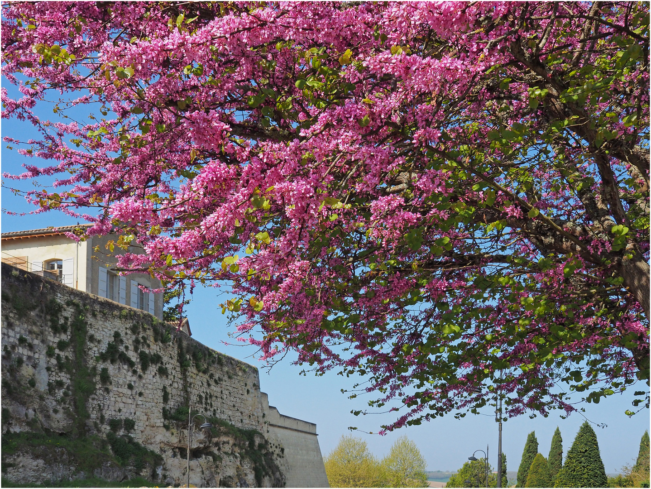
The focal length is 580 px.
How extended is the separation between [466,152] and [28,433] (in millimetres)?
13397

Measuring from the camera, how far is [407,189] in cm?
637

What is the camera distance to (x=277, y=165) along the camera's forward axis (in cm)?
466

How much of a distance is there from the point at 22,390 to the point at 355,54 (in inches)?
558

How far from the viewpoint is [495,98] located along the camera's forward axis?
6715 millimetres

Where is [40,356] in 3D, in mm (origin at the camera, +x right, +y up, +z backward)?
(-8099, -3166, -16562)

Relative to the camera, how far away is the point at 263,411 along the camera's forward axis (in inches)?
1250

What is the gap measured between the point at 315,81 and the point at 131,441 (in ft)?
55.3

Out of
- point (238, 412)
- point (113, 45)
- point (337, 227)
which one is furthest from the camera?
point (238, 412)

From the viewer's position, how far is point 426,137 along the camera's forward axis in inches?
200

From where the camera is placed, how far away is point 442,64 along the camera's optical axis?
177 inches

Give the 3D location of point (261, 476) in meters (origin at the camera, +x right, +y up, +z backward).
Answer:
(-2.94, -10.70, -26.98)

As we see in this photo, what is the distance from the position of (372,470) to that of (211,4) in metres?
48.2

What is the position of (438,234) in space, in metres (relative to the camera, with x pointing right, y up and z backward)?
(1.39, 0.13, -7.21)

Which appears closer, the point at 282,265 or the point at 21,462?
the point at 282,265

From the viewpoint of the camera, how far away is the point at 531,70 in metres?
6.58

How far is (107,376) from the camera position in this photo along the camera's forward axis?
18891 millimetres

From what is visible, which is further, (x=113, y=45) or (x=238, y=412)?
(x=238, y=412)

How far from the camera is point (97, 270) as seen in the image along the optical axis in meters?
23.4

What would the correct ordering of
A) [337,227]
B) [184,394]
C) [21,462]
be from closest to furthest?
1. [337,227]
2. [21,462]
3. [184,394]

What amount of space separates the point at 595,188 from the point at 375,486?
4443 centimetres

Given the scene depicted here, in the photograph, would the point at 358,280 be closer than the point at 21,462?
Yes

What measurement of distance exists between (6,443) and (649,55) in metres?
15.1
